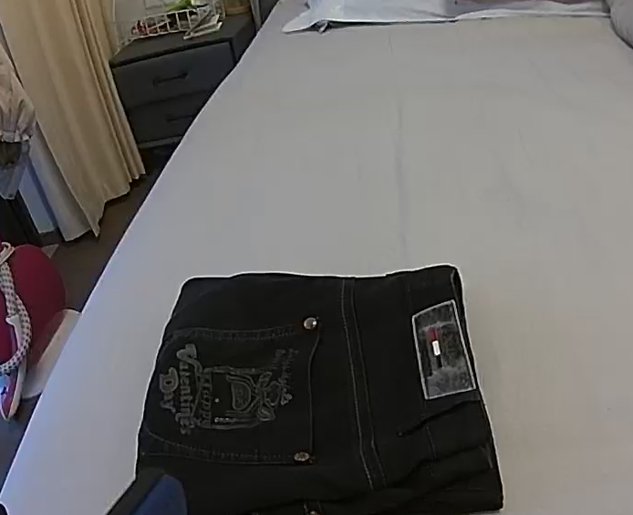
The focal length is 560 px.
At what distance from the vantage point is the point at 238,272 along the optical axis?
1.844 ft

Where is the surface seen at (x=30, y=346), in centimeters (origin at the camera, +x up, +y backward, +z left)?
(-18.7, -117.6, 67.2)

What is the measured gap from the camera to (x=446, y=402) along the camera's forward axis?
362 millimetres

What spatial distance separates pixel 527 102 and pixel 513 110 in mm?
45

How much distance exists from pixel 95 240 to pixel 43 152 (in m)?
0.325

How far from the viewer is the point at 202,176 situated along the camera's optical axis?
0.752m

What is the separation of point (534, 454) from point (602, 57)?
2.865 feet

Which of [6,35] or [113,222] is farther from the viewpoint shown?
[113,222]

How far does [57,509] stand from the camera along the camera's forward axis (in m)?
0.370

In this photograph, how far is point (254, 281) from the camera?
20.01 inches

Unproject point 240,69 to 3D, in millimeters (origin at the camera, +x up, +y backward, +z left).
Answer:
(395, -1139, 170)

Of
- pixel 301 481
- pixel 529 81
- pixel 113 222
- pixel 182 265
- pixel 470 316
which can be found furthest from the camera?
pixel 113 222

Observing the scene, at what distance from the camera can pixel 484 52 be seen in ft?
3.260

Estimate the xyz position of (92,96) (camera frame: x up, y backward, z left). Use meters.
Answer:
(0.506, -1.615, 0.712)

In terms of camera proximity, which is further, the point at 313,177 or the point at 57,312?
the point at 57,312

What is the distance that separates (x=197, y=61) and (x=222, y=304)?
52.36 inches

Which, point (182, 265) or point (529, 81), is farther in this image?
point (529, 81)

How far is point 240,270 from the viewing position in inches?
22.12

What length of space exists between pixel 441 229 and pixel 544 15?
950 mm

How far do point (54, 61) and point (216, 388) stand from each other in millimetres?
1453

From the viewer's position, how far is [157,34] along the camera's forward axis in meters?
1.735

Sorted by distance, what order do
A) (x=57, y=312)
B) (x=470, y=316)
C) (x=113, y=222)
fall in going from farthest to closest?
(x=113, y=222)
(x=57, y=312)
(x=470, y=316)

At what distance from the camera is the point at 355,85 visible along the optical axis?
0.932 m
